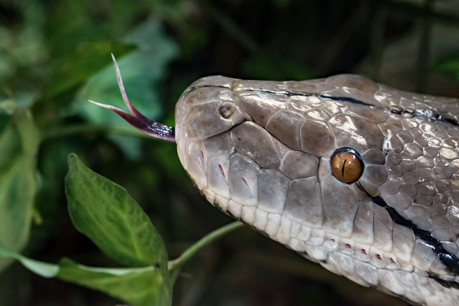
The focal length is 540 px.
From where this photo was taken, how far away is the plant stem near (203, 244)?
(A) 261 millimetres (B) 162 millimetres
(B)

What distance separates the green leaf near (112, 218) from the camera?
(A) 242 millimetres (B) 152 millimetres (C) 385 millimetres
(B)

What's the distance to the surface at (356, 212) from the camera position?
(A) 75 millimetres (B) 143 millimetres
(B)

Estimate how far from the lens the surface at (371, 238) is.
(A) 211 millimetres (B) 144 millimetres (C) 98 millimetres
(B)

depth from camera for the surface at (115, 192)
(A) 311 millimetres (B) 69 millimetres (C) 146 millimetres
(C)

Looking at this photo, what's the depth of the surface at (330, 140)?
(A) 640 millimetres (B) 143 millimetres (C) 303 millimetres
(B)

